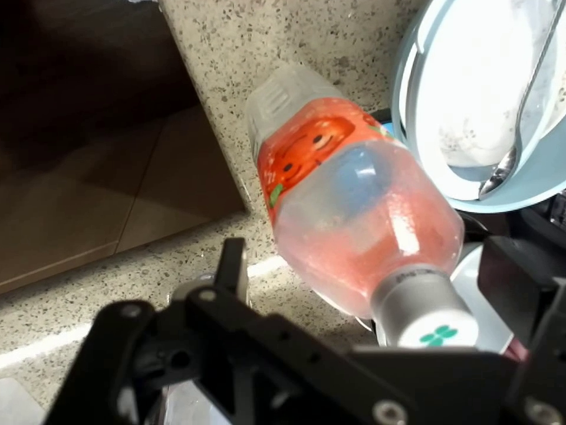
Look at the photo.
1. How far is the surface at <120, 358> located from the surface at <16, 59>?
129 cm
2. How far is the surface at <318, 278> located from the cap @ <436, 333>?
6 cm
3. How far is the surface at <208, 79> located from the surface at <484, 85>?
25 cm
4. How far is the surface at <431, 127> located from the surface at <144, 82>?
103 cm
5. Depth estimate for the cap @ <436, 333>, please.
14 cm
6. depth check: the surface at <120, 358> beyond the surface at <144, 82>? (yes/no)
No
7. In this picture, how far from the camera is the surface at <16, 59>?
112 cm
